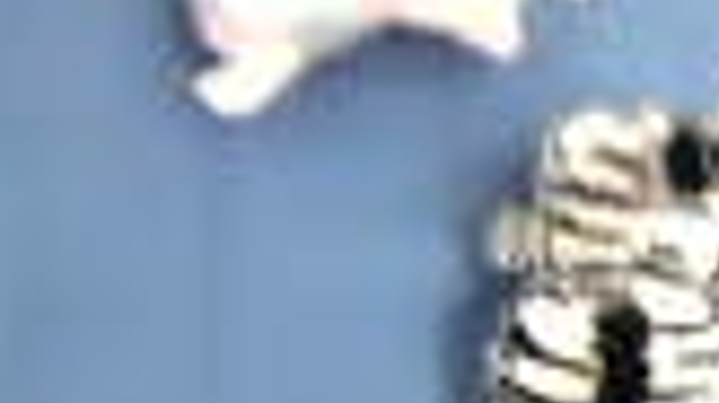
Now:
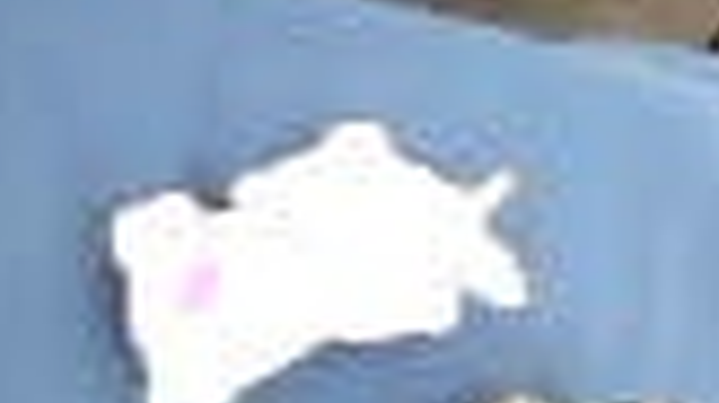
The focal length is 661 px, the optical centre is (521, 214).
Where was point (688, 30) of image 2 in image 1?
out of view
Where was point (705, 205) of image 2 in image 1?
out of view
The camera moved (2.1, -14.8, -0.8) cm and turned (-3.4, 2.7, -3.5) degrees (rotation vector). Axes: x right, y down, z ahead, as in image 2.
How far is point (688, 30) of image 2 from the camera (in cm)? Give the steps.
In image 1: out of view, so can't triangulate
Depth: about 140.0 cm
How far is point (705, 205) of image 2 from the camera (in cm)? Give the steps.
In image 1: out of view, so can't triangulate
Depth: about 41.1 cm
